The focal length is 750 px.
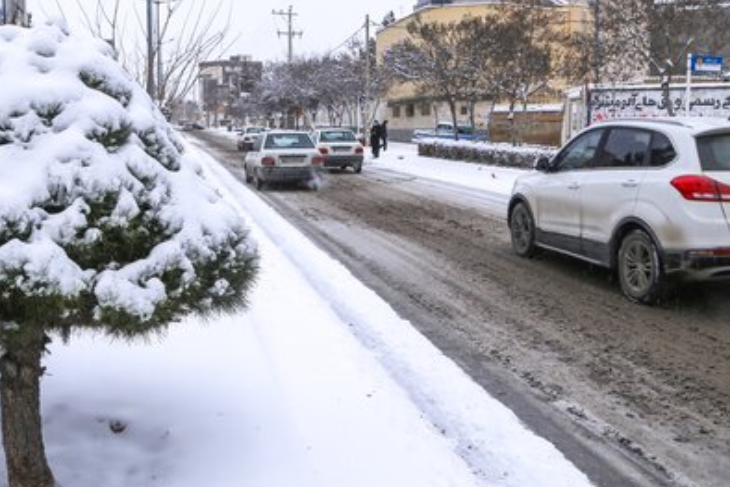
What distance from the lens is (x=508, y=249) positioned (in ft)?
33.5

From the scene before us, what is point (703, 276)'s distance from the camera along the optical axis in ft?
21.5

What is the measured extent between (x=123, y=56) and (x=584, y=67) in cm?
1949

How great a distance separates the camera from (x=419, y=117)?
71.0 meters

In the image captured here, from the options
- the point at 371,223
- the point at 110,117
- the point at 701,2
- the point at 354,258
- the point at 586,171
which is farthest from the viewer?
the point at 701,2

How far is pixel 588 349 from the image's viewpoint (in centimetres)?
580

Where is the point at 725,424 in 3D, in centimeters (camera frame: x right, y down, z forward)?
(200, 101, 444)

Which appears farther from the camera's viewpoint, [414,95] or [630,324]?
[414,95]

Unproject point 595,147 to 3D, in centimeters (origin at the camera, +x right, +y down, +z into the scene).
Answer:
(239, -101, 801)

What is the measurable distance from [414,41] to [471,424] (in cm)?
4581

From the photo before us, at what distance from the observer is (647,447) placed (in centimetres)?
412

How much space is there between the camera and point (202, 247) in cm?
302

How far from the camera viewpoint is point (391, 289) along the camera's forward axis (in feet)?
25.3

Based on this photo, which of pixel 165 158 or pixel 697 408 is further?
pixel 697 408

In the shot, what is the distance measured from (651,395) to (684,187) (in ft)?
7.68

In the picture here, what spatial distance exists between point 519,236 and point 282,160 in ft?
35.0

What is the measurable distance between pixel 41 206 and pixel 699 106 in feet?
83.9

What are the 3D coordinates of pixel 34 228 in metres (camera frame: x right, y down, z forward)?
(-1.24, -0.05, 2.69)

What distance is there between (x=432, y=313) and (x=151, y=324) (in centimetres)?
414

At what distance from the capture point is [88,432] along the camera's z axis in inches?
148

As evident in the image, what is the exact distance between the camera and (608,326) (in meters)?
6.38

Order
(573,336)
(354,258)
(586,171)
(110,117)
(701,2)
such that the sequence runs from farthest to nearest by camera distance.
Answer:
(701,2), (354,258), (586,171), (573,336), (110,117)

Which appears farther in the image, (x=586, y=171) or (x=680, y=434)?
(x=586, y=171)
